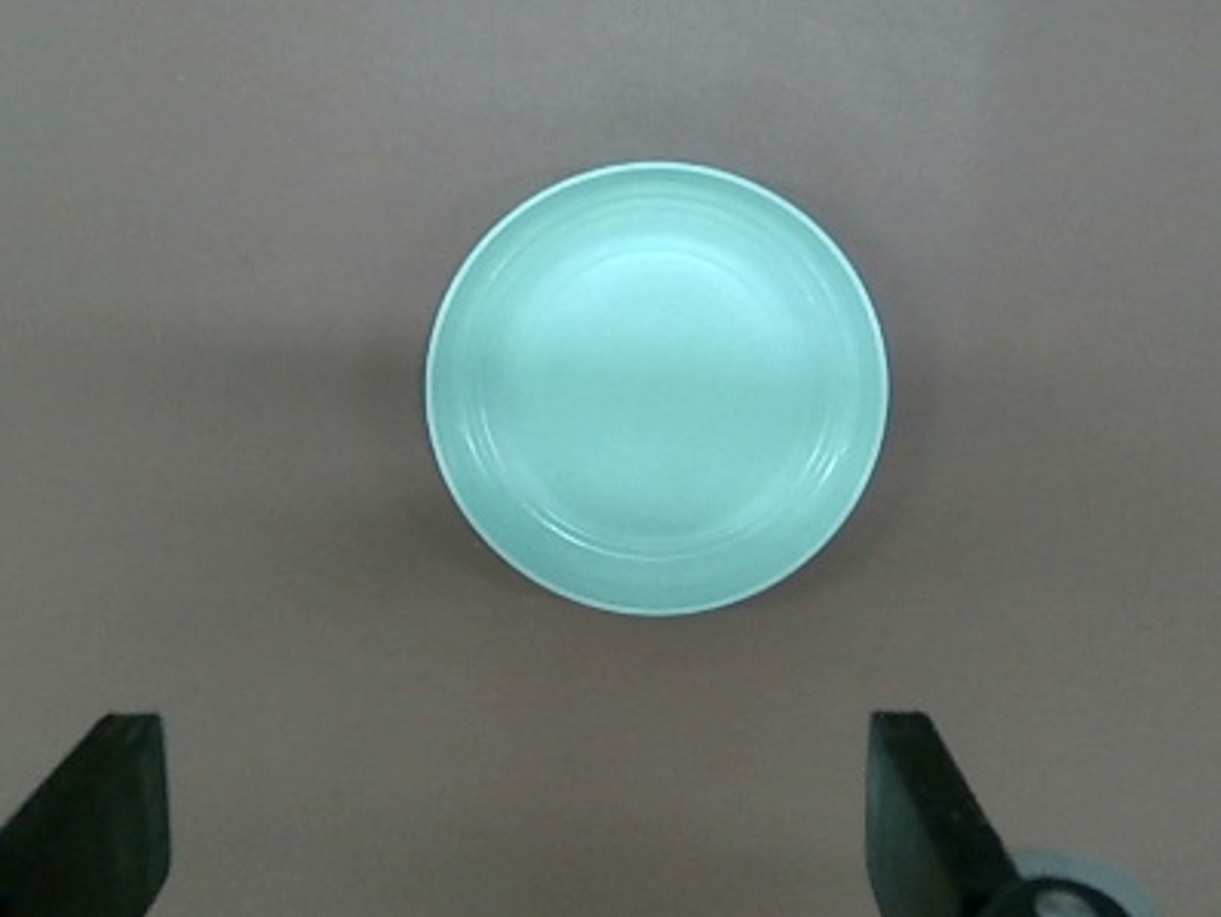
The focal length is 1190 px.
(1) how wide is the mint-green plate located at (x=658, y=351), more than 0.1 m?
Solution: Yes
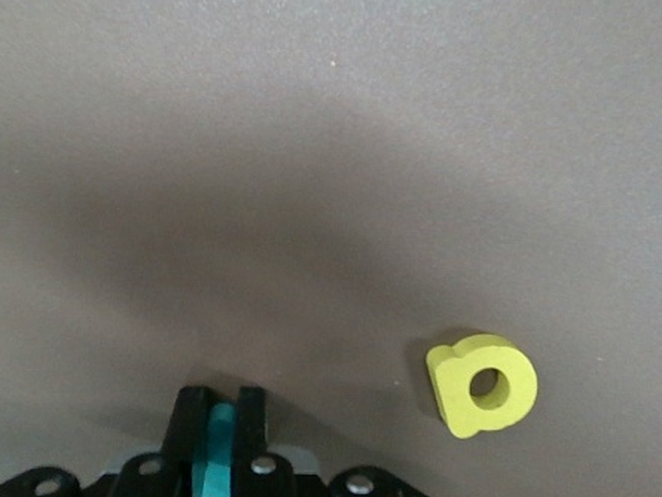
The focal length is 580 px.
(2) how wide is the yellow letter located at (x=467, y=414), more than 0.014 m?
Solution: Yes
